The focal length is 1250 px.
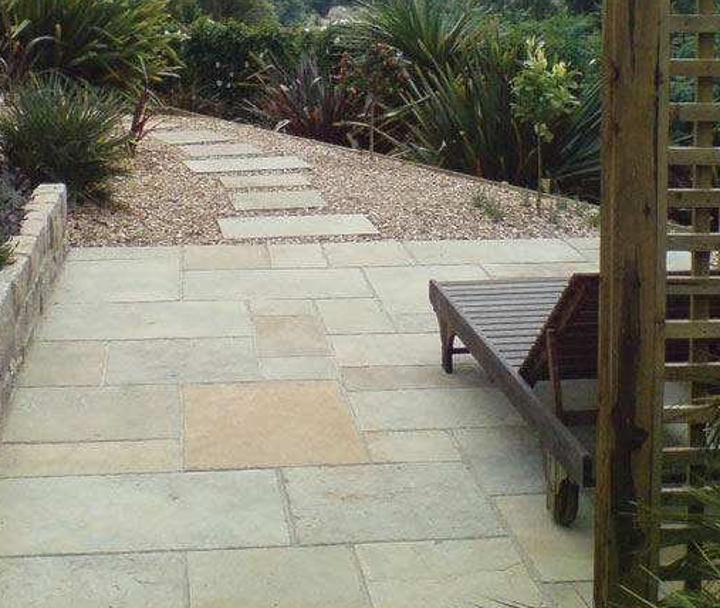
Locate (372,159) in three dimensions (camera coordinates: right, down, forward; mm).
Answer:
(101, -1147, 9916)

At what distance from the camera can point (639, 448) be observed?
2.79 m

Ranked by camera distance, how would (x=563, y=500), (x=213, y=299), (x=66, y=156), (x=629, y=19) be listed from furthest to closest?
1. (x=66, y=156)
2. (x=213, y=299)
3. (x=563, y=500)
4. (x=629, y=19)

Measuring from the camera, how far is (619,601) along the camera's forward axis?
9.28 ft

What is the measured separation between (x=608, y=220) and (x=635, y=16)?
0.44 metres

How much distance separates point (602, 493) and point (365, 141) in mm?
9174

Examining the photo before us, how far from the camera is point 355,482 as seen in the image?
3967 mm

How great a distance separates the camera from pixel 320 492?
3874mm

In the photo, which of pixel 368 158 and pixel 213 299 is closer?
pixel 213 299

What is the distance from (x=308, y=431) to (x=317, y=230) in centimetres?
337

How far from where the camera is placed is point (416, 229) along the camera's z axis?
772 cm

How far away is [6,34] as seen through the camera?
11.0 m

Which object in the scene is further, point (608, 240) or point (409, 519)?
point (409, 519)

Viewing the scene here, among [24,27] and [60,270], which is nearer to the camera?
[60,270]

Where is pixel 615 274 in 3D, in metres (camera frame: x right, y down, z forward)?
(0.56, -0.06, 2.72)

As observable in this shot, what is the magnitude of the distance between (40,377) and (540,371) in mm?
2036

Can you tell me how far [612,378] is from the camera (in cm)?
276

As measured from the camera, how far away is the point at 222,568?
3325mm

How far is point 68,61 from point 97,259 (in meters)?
4.44

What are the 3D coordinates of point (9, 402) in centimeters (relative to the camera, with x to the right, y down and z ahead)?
(-129, 36, 455)

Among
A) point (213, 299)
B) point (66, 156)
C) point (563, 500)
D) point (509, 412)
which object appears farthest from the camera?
point (66, 156)

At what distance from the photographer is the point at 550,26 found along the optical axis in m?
12.8

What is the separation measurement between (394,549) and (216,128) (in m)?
8.61
